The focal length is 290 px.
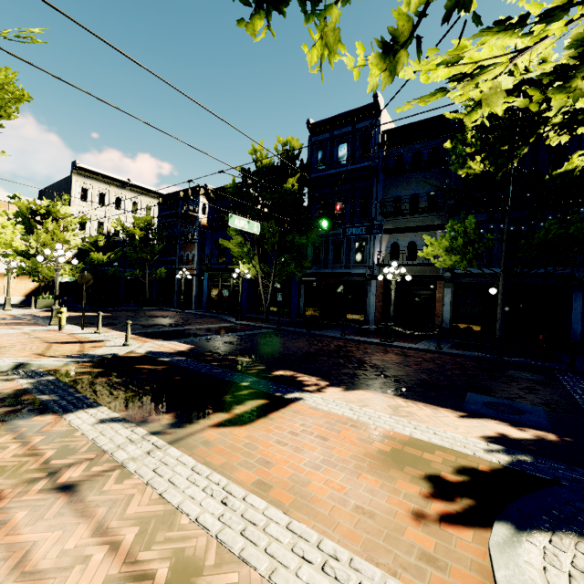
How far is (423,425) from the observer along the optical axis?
16.4 feet

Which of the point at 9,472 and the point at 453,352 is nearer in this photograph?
the point at 9,472

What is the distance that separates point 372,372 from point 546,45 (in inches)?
389

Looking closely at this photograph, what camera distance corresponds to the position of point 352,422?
16.4 ft

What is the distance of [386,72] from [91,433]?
5.32 m

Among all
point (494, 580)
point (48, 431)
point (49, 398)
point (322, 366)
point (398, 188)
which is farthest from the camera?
point (398, 188)

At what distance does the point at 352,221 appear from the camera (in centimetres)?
1934

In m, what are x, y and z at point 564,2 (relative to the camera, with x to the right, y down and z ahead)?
(1.40, -1.49, 1.50)

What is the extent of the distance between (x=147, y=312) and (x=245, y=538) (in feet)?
78.2

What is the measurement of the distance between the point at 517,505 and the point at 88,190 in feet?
123

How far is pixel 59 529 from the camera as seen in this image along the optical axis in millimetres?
2541

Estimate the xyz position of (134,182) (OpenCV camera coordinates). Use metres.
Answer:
(-17.72, -12.28, 32.88)

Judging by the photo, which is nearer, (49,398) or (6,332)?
(49,398)

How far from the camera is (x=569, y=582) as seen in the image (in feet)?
7.36

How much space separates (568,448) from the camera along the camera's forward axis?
446 cm

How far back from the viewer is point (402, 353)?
11.5 metres

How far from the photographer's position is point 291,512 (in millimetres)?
2861

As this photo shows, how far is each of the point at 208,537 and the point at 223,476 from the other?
83 cm

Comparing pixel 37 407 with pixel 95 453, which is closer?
pixel 95 453

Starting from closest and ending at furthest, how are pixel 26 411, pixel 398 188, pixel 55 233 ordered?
pixel 26 411 → pixel 398 188 → pixel 55 233

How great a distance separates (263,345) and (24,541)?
9.37 m

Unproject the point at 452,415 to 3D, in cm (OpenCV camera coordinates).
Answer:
(302, 233, 551)

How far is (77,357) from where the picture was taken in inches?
324
